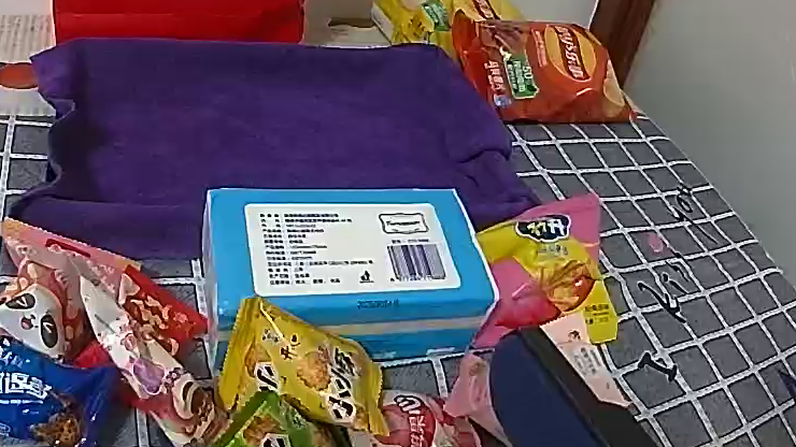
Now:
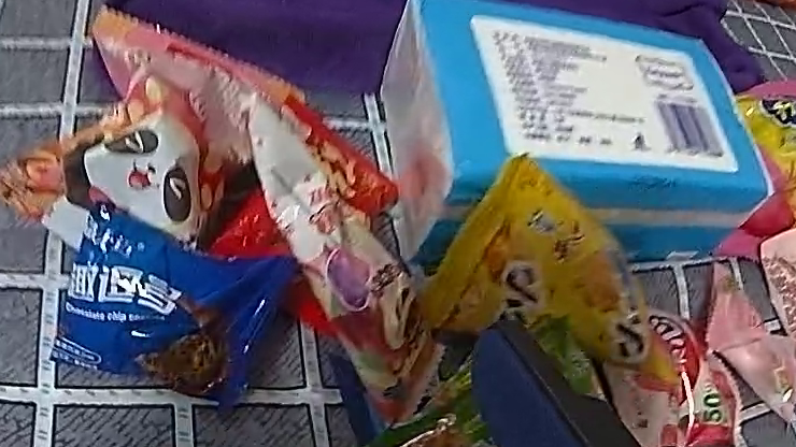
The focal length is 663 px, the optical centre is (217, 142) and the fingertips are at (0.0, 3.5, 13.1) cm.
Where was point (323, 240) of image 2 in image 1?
[129, 354]
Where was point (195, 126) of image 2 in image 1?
[58, 291]
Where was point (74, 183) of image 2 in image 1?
out of view
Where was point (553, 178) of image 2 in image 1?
[280, 310]
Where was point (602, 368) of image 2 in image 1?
[336, 428]
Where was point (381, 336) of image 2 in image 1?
[173, 411]
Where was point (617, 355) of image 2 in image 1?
[334, 418]
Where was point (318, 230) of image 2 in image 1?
[126, 348]
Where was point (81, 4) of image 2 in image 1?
out of view
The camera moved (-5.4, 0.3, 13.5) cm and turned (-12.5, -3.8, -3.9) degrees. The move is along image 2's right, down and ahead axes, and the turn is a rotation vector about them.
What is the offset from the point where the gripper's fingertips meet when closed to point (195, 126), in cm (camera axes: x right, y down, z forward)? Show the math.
Match in image 1: (58, 291)
Lens distortion: too large to triangulate
Depth ≈ 20.1 cm
Right of the camera = (x − centre x) × depth ÷ focal length = (195 − 217) × 20.1 ÷ 663 = -0.7 cm
Down from the camera = (y − centre y) × depth ÷ focal length = (126 − 142) × 20.1 ÷ 663 = -0.5 cm
From the fingertips = (right, down, depth) − fingertips = (-0.7, -0.5, 20.1) − (0.0, 3.5, 13.1) = (-0.7, -4.0, 7.0) cm
Is that point where the fingertips would close? no
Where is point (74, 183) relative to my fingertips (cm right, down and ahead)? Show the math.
Match in image 1: out of view, so can't triangulate
Depth ≈ 19.5 cm
Right of the camera = (x − centre x) × depth ÷ focal length = (74 − 217) × 19.5 ÷ 663 = -4.2 cm
Down from the camera = (y − centre y) × depth ÷ focal length = (183 − 142) × 19.5 ÷ 663 = 1.2 cm
From the fingertips = (right, down, depth) − fingertips = (-4.2, 1.2, 19.5) − (0.0, 3.5, 13.1) = (-4.2, -2.3, 6.4) cm
Is that point where the fingertips would close? no
